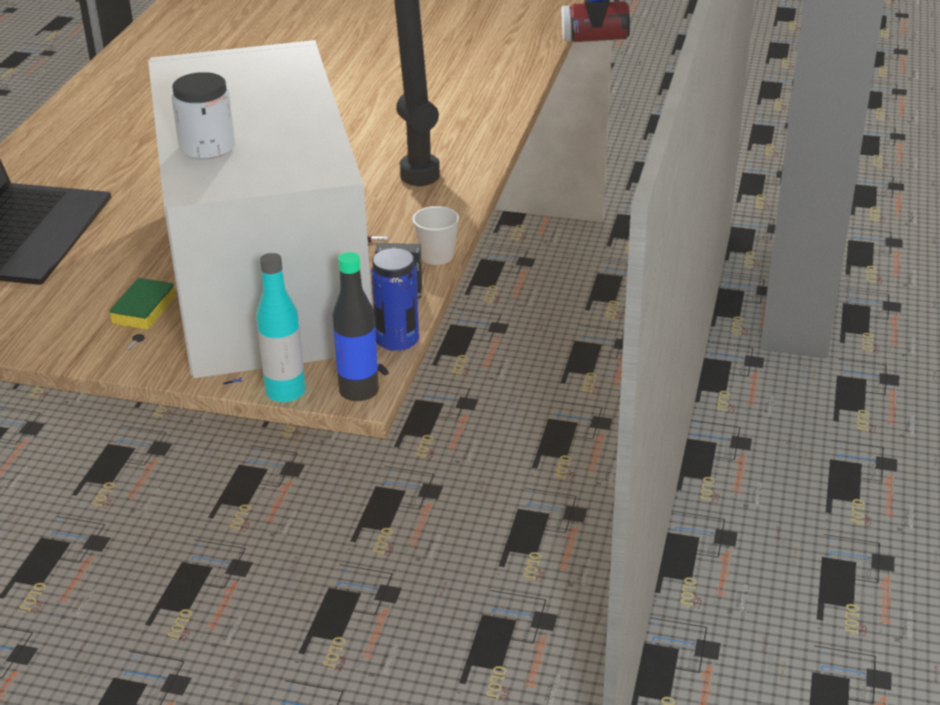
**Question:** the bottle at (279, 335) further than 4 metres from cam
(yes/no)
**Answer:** no

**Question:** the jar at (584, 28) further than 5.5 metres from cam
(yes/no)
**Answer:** no

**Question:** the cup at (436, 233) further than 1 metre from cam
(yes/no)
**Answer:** yes

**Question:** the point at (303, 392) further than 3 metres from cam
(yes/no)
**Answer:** no

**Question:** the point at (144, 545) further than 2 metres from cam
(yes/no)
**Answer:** yes

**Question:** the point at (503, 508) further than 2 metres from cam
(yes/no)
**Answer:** yes

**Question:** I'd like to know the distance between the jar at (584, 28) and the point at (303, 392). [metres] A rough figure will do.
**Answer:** 1.0 metres

